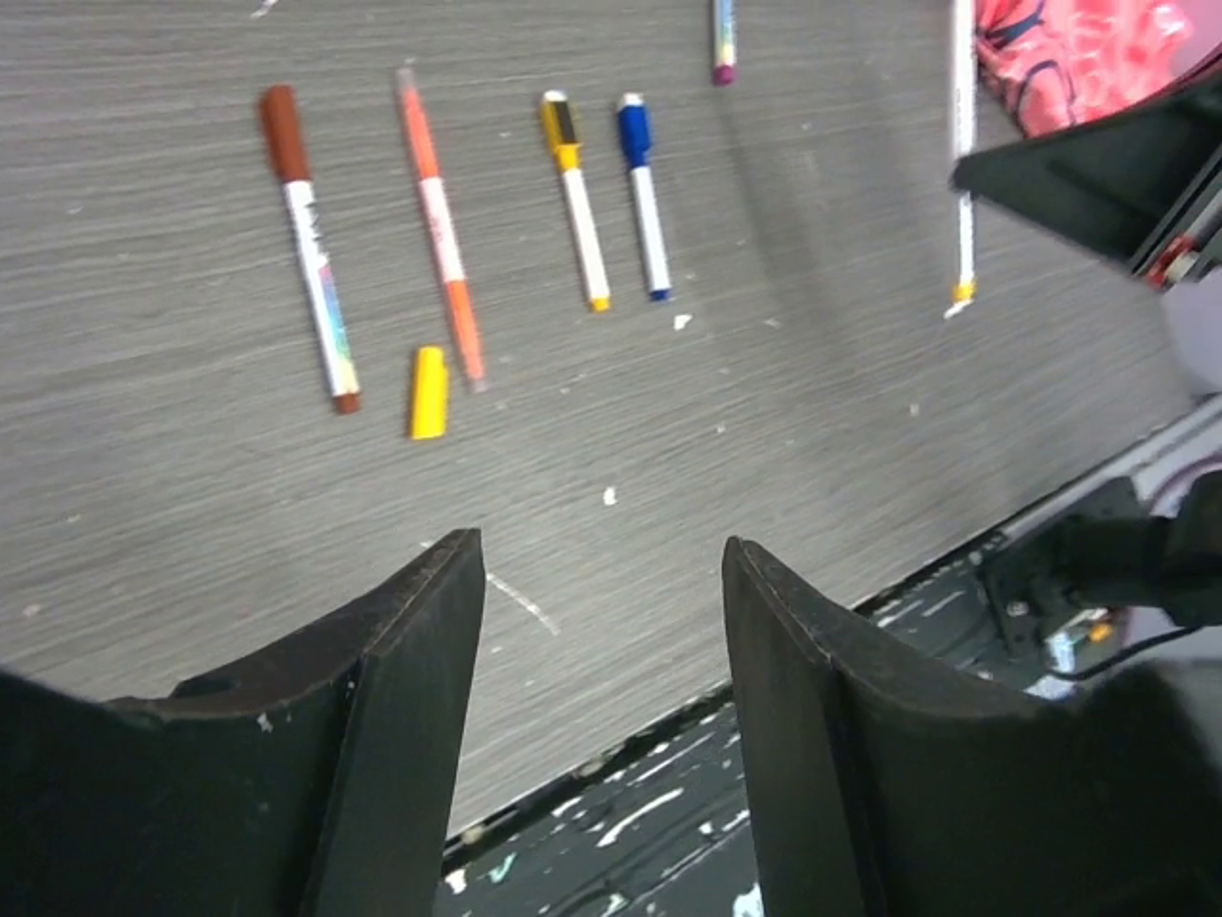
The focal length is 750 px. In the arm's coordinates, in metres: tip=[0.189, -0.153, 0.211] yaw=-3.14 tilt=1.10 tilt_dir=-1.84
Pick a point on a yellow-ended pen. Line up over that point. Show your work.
Yellow-ended pen: at (558, 115)
Where the gripper would land: (387, 560)
Offset right in the picture ≈ 0.067 m
Offset up in the picture ≈ 0.221 m
Picture right, in the arm's axes = (cos(yaw), sin(yaw)) = (cos(-3.14), sin(-3.14)) = (-1.000, -0.002)
Picture up, in the arm's axes = (-sin(yaw), cos(yaw)) = (0.002, -1.000)
Move = offset right × picture right + offset up × picture up = 0.067 × (-1.000, -0.002) + 0.221 × (0.002, -1.000) = (-0.067, -0.221) m
Goal = tip + move = (0.189, -0.153) + (-0.067, -0.221) = (0.122, -0.374) m
Length of the move = √((-0.067)² + (-0.221)²) = 0.231 m
Lined up before moving (within 0.02 m)? 0.231 ≥ 0.02, so no
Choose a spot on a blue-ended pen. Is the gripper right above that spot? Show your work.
Blue-ended pen: at (634, 115)
Where the gripper would land: (387, 560)
Offset right in the picture ≈ 0.110 m
Offset up in the picture ≈ 0.234 m
Picture right, in the arm's axes = (cos(yaw), sin(yaw)) = (cos(-3.14), sin(-3.14)) = (-1.000, -0.002)
Picture up, in the arm's axes = (-sin(yaw), cos(yaw)) = (0.002, -1.000)
Move = offset right × picture right + offset up × picture up = 0.110 × (-1.000, -0.002) + 0.234 × (0.002, -1.000) = (-0.110, -0.234) m
Goal = tip + move = (0.189, -0.153) + (-0.110, -0.234) = (0.079, -0.387) m
Length of the move = √((-0.110)² + (-0.234)²) = 0.259 m
Lined up (within 0.02 m)? 0.259 ≥ 0.02, so no
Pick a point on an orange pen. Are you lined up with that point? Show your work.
Orange pen: at (417, 132)
Where the gripper would land: (387, 560)
Offset right in the picture ≈ -0.001 m
Offset up in the picture ≈ 0.194 m
Picture right, in the arm's axes = (cos(yaw), sin(yaw)) = (cos(-3.14), sin(-3.14)) = (-1.000, -0.002)
Picture up, in the arm's axes = (-sin(yaw), cos(yaw)) = (0.002, -1.000)
Move = offset right × picture right + offset up × picture up = -0.001 × (-1.000, -0.002) + 0.194 × (0.002, -1.000) = (0.001, -0.194) m
Goal = tip + move = (0.189, -0.153) + (0.001, -0.194) = (0.190, -0.347) m
Length of the move = √(0.001² + (-0.194)²) = 0.194 m
Lined up (within 0.02 m)? 0.194 ≥ 0.02, so no
